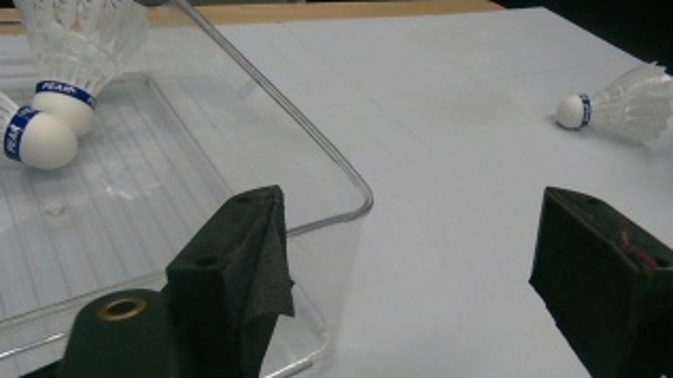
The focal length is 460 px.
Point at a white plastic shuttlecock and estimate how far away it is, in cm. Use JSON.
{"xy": [627, 109], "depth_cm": 35.8}
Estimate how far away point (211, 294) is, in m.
0.074
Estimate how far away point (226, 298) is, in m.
0.074
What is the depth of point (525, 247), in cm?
25.5
